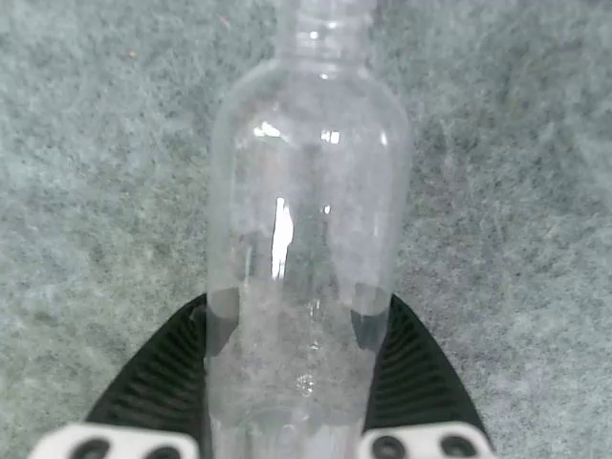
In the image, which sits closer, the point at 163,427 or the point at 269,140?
the point at 163,427

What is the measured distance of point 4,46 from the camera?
0.384 ft

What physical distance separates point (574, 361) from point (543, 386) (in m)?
0.014

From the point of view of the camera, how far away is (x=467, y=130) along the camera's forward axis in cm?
13.2

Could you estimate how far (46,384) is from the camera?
5.74 inches

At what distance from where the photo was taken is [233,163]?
0.120m

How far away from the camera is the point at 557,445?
167 mm

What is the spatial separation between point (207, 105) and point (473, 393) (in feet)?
0.442

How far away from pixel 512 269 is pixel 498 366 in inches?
1.47

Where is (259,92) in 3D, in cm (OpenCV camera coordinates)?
(-1.5, -3.7, 11.6)

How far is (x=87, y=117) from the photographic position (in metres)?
0.123

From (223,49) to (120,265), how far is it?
0.073m

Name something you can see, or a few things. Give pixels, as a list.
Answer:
- clear bottle (306, 211)

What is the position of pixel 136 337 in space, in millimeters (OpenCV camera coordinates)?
(-59, 35, 144)

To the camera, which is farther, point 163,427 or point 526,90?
point 526,90

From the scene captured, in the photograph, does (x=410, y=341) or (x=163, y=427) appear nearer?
(x=163, y=427)

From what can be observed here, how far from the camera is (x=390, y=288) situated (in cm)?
14.0

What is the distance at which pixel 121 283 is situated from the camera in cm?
13.8
